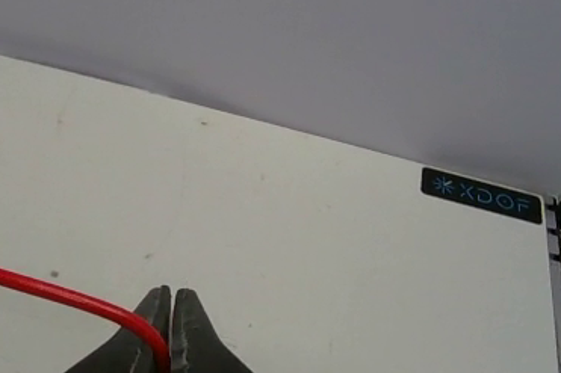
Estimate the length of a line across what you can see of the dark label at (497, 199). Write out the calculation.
Physical size ≈ 11.0 cm
Edge pixels: (423, 180), (541, 211)
Size in the image = √((541 − 423)² + (211 − 180)²) = 122 px
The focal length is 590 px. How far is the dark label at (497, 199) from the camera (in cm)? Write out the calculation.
Depth = focal length × physical size / size in the image = 590 × 11.0 / 122 = 53.2 cm
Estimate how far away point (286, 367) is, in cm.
42.9
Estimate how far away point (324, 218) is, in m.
0.510
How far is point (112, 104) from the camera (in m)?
0.566
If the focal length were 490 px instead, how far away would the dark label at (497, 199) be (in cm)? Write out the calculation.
Depth = focal length × physical size / size in the image = 490 × 11.0 / 122 = 44.2 cm
